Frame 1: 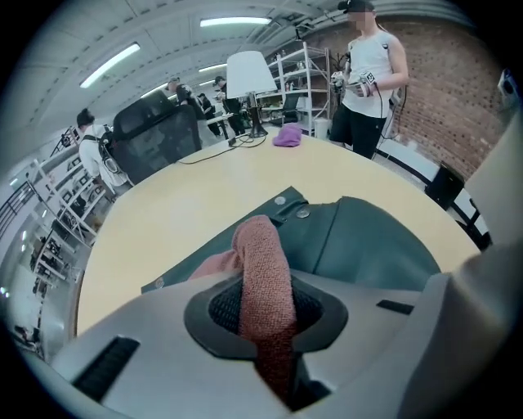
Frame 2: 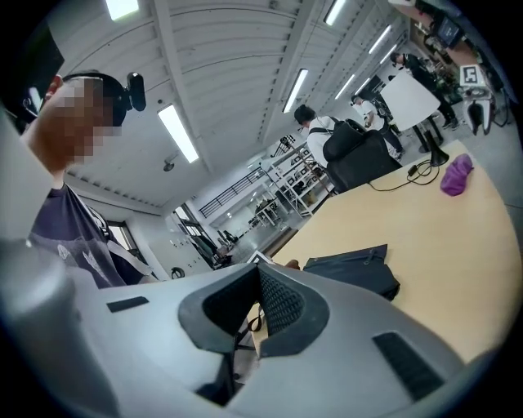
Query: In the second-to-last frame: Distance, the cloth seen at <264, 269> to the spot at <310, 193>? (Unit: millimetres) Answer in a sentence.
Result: From the cloth seen at <264, 269> to the spot at <310, 193> it is 193 millimetres.
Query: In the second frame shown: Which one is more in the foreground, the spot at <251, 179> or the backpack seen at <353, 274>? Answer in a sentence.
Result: Comparing how far the spot at <251, 179> and the backpack seen at <353, 274> are from the camera, the nearer is the backpack seen at <353, 274>.
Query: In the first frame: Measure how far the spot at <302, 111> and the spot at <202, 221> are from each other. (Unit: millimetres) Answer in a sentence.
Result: Measured point to point, the spot at <302, 111> and the spot at <202, 221> are 3310 millimetres apart.
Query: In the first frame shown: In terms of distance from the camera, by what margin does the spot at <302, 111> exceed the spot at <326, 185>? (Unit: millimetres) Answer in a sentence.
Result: The additional distance from the camera to the spot at <302, 111>, beyond the spot at <326, 185>, is 2132 millimetres.
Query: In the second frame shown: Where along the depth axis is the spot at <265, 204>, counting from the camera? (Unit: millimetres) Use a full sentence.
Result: The distance from the camera to the spot at <265, 204> comes out to 4120 millimetres.
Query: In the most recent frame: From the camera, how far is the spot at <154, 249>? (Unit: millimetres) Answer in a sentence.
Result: The camera is separated from the spot at <154, 249> by 1814 millimetres.
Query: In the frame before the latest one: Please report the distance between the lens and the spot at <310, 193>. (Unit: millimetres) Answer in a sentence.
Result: The spot at <310, 193> has a depth from the camera of 231 millimetres.
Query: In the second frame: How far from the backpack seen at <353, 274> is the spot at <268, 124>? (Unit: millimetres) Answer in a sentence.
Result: The direct distance between the spot at <268, 124> and the backpack seen at <353, 274> works out to 3717 millimetres.
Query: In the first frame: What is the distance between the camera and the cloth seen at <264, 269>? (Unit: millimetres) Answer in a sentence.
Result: The cloth seen at <264, 269> has a depth from the camera of 77 millimetres.
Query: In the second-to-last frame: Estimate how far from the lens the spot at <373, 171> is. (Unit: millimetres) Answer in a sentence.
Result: The spot at <373, 171> appears at a camera distance of 248 millimetres.
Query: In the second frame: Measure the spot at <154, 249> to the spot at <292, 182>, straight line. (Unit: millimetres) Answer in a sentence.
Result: The straight-line distance between the spot at <154, 249> and the spot at <292, 182> is 3684 millimetres.
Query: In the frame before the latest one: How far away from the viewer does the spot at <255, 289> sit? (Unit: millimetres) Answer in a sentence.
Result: The spot at <255, 289> has a depth from the camera of 69 millimetres.
